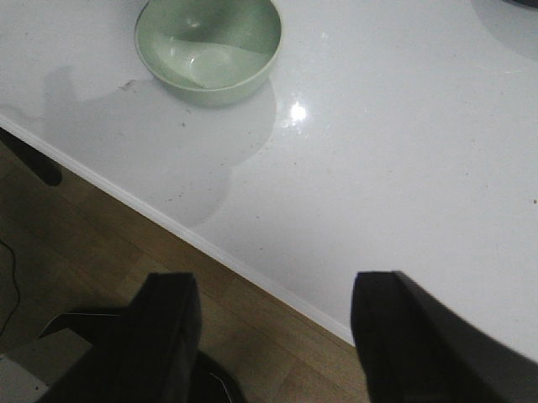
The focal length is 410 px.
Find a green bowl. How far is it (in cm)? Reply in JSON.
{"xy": [209, 46], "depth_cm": 44.1}
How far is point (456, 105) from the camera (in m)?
0.42
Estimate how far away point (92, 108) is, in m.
0.41
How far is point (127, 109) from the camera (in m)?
0.41
